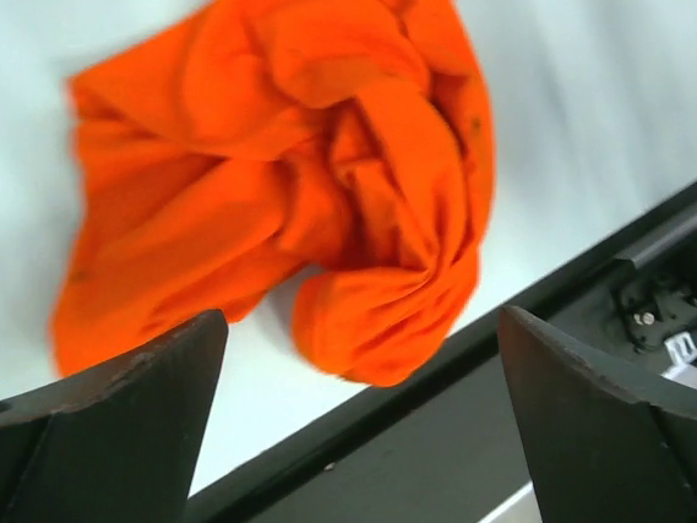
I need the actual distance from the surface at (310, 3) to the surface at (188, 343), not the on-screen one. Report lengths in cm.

Around 23.5 cm.

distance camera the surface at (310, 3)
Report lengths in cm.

Roughly 27.6 cm.

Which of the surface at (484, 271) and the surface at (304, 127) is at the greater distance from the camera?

Looks like the surface at (484, 271).

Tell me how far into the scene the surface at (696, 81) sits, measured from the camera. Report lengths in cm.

Roughly 42.1 cm from the viewpoint.

